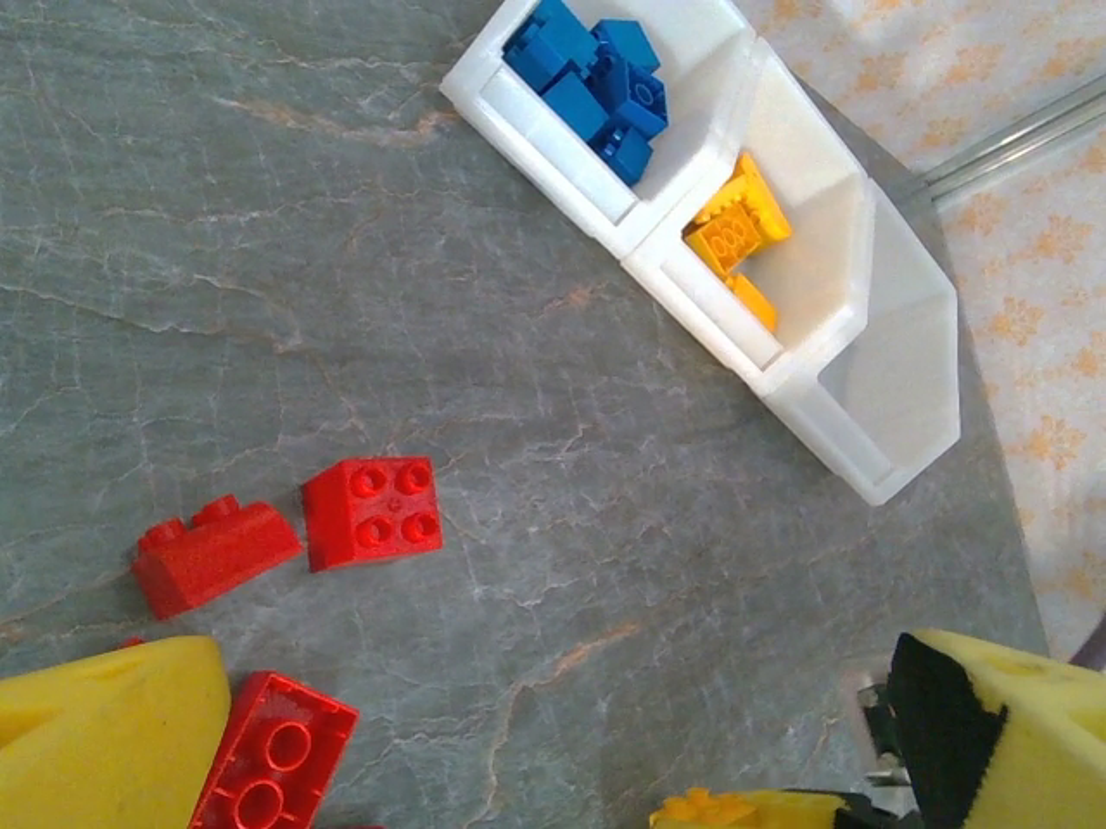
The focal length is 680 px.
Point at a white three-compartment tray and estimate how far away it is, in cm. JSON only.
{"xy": [854, 370], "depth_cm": 51.5}
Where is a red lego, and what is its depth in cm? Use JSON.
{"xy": [370, 508], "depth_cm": 21.5}
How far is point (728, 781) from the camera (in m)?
0.325
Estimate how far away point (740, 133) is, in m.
0.355
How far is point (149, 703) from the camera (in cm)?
8.2
